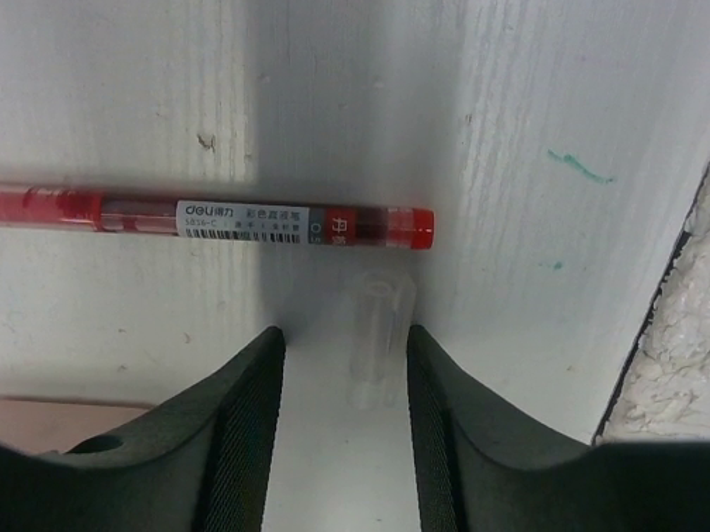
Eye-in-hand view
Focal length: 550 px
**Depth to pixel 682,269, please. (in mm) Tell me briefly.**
It's roughly 133 mm from the lens.

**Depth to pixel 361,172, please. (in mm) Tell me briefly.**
It's roughly 125 mm from the lens.

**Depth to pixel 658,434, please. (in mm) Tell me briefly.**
It's roughly 159 mm from the lens.

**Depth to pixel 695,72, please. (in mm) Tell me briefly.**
It's roughly 110 mm from the lens.

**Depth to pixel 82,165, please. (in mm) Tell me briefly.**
It's roughly 126 mm from the lens.

